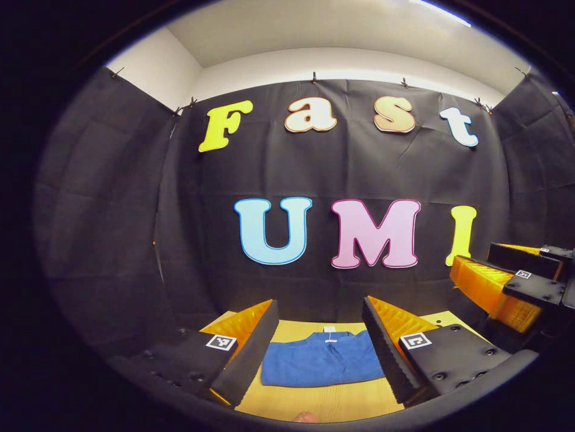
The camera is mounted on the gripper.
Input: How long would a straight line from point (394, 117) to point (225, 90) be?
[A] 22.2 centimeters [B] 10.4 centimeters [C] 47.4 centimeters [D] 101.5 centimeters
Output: D
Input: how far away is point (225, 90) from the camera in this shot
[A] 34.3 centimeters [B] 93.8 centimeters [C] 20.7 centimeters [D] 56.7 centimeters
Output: B
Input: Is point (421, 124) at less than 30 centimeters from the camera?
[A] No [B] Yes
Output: A
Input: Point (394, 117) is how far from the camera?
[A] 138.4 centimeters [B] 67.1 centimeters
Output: B
